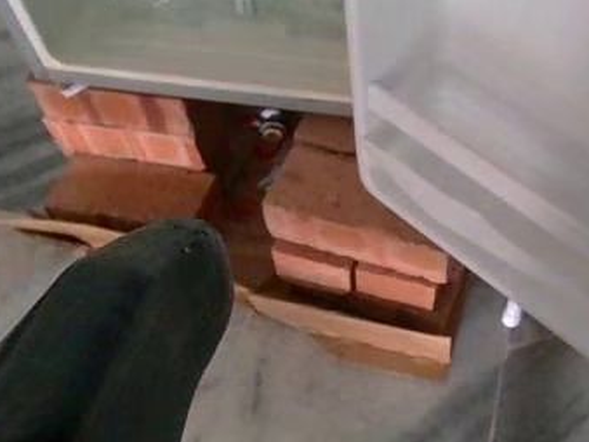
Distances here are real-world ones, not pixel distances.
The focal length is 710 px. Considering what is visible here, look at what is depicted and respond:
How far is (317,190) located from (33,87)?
0.39 metres

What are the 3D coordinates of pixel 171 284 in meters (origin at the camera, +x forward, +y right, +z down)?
(0.082, -0.014, 0.007)

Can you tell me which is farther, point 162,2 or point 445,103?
point 162,2

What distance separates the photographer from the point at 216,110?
0.91m

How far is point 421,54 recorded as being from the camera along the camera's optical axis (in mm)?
503

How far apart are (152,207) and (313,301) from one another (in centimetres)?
24.4

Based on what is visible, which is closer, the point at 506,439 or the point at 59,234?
the point at 506,439

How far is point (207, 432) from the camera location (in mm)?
798

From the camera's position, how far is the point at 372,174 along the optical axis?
0.58m

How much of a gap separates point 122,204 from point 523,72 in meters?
0.58

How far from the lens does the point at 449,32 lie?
0.50 meters

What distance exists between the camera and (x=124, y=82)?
80.1 cm

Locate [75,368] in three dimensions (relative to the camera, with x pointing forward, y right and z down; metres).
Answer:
(0.064, -0.019, 0.013)

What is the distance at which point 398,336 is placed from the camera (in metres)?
0.77

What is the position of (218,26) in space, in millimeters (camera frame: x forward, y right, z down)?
(804, -84, -217)

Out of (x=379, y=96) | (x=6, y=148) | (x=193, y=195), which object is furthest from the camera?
(x=6, y=148)

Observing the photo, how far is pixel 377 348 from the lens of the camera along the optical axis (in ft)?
2.61

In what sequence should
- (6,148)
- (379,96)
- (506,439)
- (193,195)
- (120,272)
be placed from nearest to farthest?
(120,272) < (379,96) < (506,439) < (193,195) < (6,148)

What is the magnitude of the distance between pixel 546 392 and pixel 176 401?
0.76 metres

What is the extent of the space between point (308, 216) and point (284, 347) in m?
0.20

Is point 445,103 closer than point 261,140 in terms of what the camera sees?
Yes

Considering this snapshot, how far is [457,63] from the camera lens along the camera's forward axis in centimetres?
51.7

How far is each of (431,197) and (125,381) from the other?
469 millimetres
